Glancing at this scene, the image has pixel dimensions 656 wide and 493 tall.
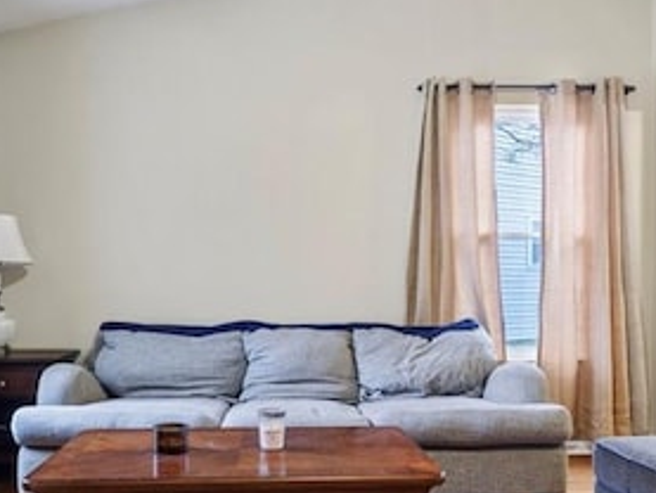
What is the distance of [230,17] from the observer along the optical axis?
4.69 metres

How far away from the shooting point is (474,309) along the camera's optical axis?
15.0 feet

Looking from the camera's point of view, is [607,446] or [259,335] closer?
[607,446]

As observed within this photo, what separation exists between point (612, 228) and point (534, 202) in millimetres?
448

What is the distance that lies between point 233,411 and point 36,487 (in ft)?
4.94

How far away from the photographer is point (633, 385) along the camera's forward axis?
4.60 m

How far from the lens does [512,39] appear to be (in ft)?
15.8

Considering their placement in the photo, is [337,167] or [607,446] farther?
[337,167]

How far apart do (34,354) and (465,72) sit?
2.85m

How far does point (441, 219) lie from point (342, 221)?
0.56 metres

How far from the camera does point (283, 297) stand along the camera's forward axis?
4640 mm

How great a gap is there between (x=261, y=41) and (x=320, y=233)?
113cm

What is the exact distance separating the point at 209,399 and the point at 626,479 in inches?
78.3

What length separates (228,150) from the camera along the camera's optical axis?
4.65m

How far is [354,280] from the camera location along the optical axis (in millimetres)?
4669

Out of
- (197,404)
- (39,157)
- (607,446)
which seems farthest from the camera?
(39,157)

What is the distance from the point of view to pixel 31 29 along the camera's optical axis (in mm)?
4629

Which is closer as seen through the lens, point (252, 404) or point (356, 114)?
point (252, 404)

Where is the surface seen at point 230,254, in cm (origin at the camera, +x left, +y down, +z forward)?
(55, 5, 462)

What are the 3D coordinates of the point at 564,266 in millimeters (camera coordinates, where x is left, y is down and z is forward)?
(-1318, 120, 4649)

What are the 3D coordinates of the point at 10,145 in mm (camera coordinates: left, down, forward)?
(1793, -564, 4575)

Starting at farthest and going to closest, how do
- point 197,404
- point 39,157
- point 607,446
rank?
point 39,157 → point 197,404 → point 607,446

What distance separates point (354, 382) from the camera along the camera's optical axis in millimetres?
4163
